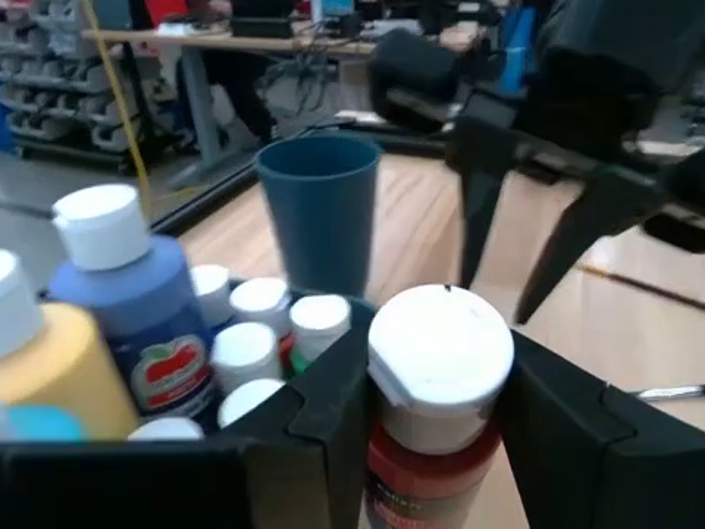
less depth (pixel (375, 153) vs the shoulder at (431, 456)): shoulder at (431, 456)
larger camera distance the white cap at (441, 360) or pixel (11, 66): pixel (11, 66)
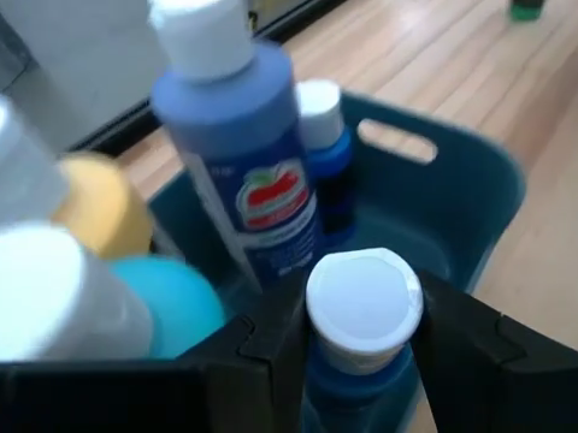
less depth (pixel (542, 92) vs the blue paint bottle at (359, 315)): blue paint bottle at (359, 315)
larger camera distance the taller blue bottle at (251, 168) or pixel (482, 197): pixel (482, 197)
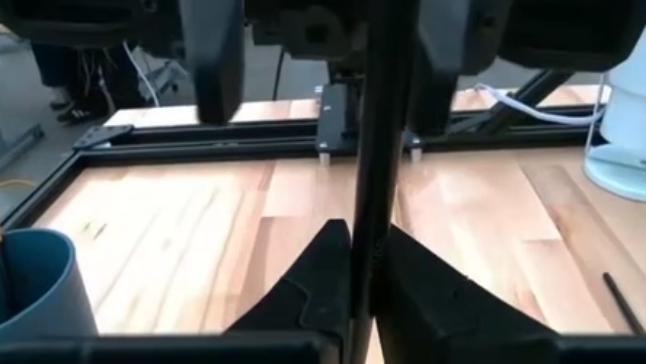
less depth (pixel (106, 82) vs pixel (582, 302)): pixel (582, 302)
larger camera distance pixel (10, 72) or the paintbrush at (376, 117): pixel (10, 72)
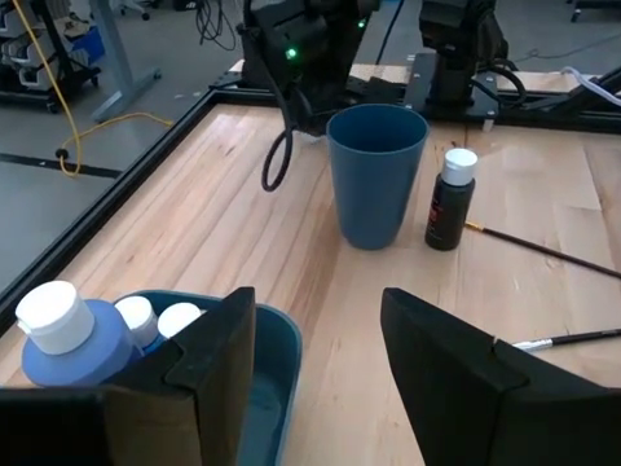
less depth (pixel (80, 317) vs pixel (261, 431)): pixel (80, 317)
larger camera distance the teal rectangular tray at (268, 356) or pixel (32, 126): pixel (32, 126)
